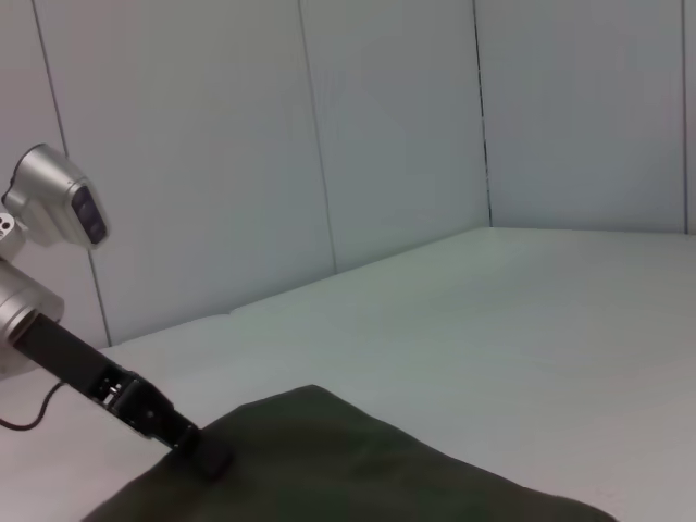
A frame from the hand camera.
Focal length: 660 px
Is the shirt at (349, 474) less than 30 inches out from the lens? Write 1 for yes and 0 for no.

1

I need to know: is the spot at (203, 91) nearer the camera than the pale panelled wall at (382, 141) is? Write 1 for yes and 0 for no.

1

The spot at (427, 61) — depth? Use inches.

roughly 45.0 inches

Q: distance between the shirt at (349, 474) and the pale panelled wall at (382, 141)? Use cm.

roughly 74.0 centimeters

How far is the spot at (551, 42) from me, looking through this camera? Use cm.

roughly 107.8 centimeters

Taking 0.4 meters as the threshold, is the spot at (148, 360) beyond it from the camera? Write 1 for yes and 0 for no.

1

